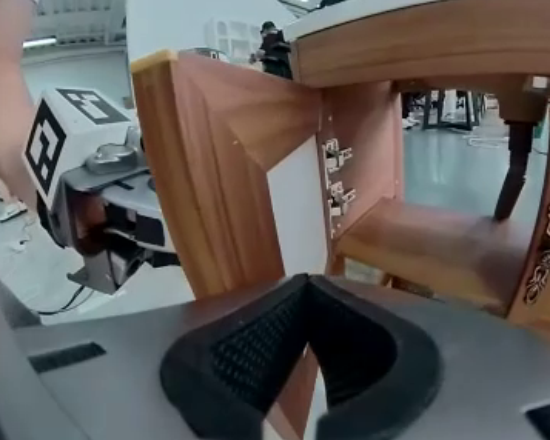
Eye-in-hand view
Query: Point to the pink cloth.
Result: I can't see the pink cloth here.
